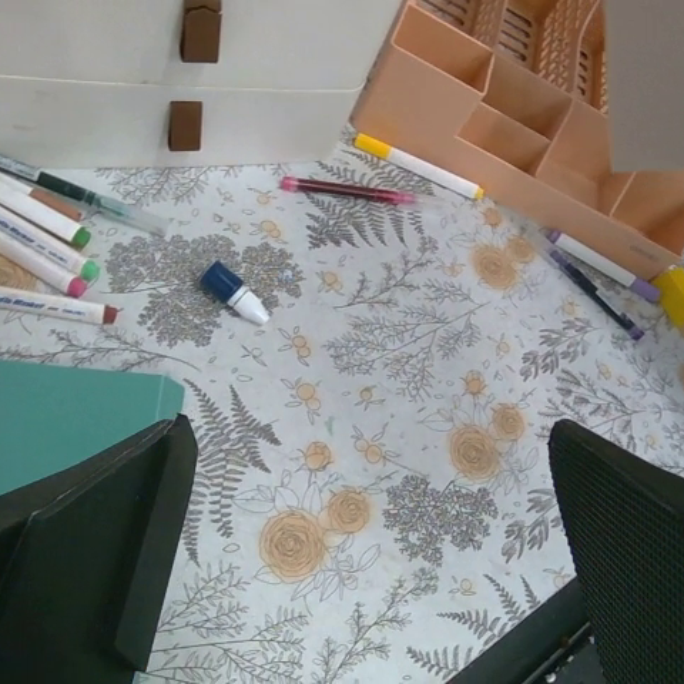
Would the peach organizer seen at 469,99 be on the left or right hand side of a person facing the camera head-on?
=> left
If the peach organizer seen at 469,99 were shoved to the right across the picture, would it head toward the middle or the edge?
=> the edge
